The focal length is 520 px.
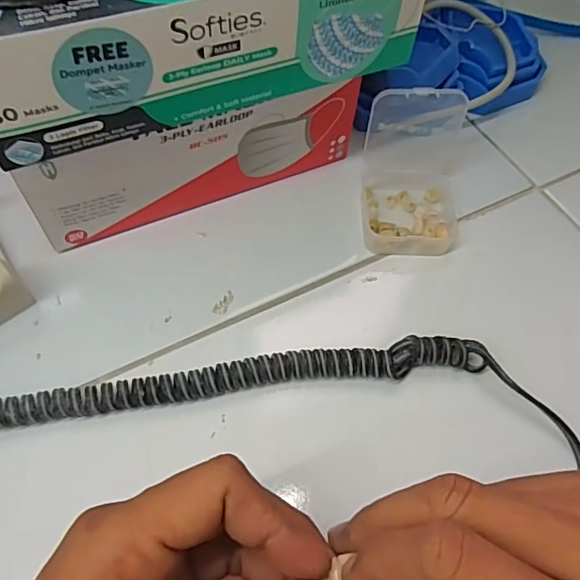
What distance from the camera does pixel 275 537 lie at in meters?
0.187

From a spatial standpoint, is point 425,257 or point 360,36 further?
point 425,257

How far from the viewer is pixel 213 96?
24.4cm

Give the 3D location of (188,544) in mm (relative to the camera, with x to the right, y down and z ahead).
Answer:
(-34, 85, 179)

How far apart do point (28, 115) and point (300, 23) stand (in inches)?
4.85

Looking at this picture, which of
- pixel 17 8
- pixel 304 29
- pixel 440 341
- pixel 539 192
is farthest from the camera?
pixel 539 192

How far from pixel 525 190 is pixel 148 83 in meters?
0.257

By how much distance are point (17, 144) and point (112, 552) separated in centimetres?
16.6

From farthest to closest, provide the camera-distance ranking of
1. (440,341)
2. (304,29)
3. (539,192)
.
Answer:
1. (539,192)
2. (440,341)
3. (304,29)

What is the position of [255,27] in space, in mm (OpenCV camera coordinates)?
(-15, -113, 220)

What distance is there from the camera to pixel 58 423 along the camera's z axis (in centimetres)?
26.5

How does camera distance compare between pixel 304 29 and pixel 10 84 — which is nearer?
pixel 10 84

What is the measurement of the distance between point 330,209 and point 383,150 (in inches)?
2.15

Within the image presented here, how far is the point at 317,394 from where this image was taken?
0.278 metres

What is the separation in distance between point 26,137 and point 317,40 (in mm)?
137

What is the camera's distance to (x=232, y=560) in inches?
8.46

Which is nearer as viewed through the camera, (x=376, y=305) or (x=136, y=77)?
(x=136, y=77)

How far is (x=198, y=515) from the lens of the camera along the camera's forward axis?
18.0 centimetres

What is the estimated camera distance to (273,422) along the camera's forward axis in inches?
10.58

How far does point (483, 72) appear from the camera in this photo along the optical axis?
1.191 ft

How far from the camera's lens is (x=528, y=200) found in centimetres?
35.0

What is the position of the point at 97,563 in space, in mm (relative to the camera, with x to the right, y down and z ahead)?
(-61, 87, 169)

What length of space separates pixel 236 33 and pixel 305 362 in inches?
6.47
